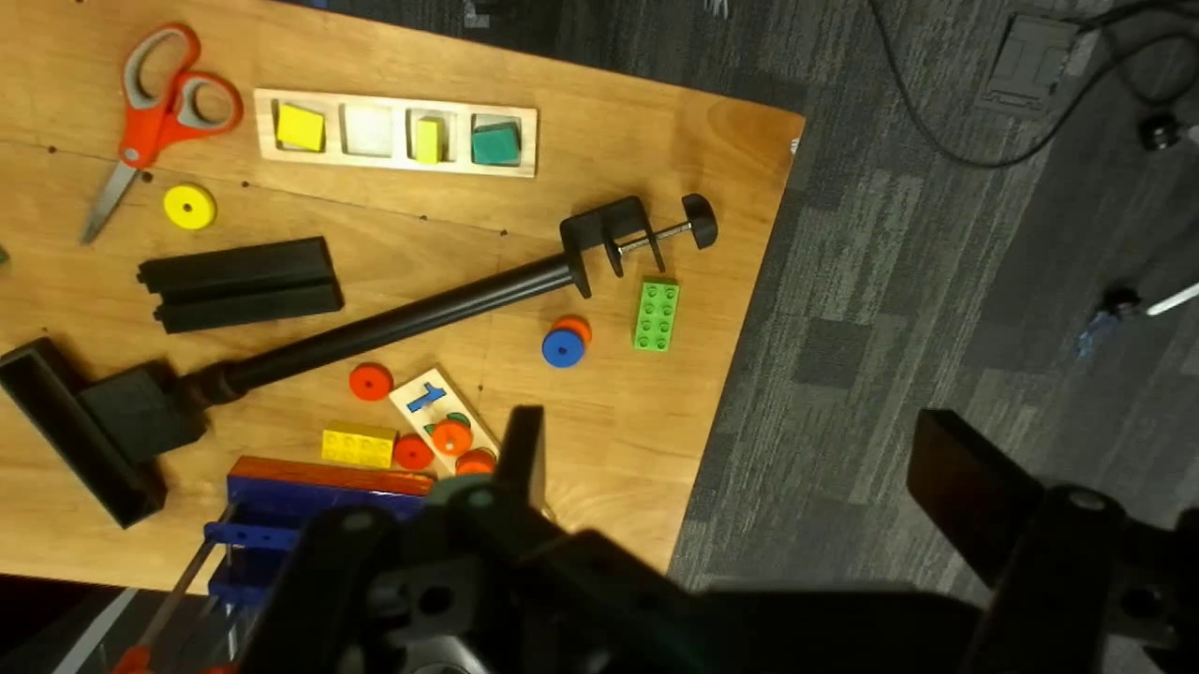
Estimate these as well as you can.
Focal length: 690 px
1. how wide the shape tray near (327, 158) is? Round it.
about 2 in
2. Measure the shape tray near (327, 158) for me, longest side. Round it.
about 9 in
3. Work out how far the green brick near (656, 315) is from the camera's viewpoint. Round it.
about 24 in
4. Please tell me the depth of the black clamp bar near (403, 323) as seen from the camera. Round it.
about 23 in
